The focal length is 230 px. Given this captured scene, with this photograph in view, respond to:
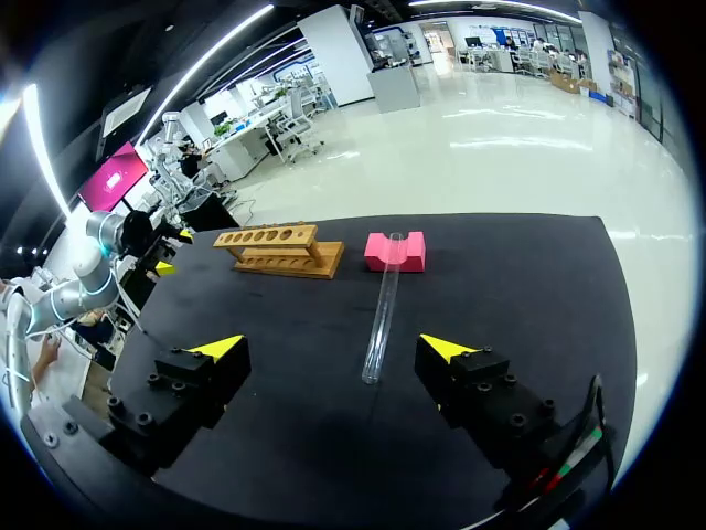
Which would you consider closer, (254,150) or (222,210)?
(222,210)

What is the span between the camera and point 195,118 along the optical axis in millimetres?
4741

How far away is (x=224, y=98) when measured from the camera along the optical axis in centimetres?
507.8

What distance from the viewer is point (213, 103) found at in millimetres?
4986

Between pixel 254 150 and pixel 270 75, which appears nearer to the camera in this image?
pixel 254 150

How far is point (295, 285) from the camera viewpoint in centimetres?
38.4

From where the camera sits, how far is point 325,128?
3702 millimetres

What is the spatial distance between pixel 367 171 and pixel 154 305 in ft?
6.910

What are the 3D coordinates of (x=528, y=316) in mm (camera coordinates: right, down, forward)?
(230, 72, 205)

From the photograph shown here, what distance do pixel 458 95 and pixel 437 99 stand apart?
42.2 cm

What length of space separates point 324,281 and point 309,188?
218.9 centimetres

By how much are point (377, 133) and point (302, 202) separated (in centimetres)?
153.1

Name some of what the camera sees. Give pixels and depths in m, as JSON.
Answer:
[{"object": "tube", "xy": [382, 315], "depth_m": 0.291}, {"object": "block", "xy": [415, 253], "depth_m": 0.288}]

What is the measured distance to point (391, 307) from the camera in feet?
0.961

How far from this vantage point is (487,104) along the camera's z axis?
96.81 inches

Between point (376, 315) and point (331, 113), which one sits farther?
point (331, 113)

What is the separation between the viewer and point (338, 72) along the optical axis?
377.4 centimetres

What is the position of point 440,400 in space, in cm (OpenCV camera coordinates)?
(4.6, 6.4, 8.3)
